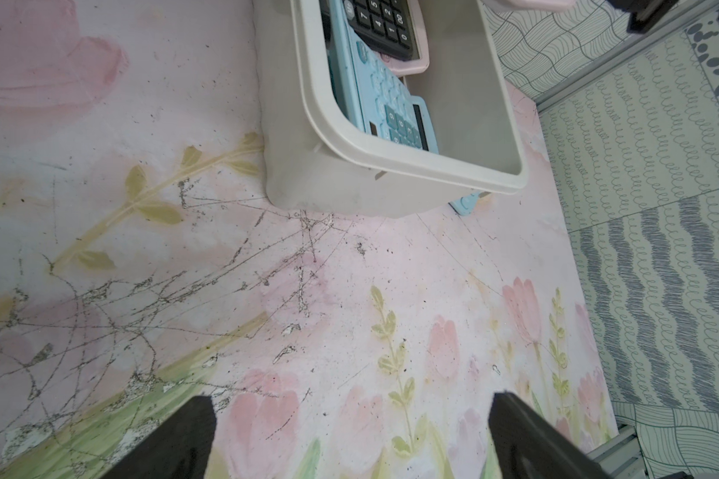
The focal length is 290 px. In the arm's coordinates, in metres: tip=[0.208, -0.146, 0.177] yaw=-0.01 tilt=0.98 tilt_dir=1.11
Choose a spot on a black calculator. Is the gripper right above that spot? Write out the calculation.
Black calculator: pixel (376, 9)
Spot straight below the gripper: (236, 388)
Error right in the picture ≈ 0.062 m
Error up in the picture ≈ 0.313 m
Picture right, in the arm's axes = (cos(yaw), sin(yaw)) = (cos(-0.01), sin(-0.01)) = (1.000, -0.010)
Picture up, in the arm's axes = (-sin(yaw), cos(yaw)) = (0.010, 1.000)
Move = error right × picture right + error up × picture up = 0.062 × (1.000, -0.010) + 0.313 × (0.010, 1.000) = (0.065, 0.312) m
Goal = tip + move = (0.208, -0.146) + (0.065, 0.312) = (0.273, 0.166) m
Distance to move = √(0.065² + 0.312²) = 0.319 m
Lined up (within 0.02 m)? 0.319 ≥ 0.02, so no
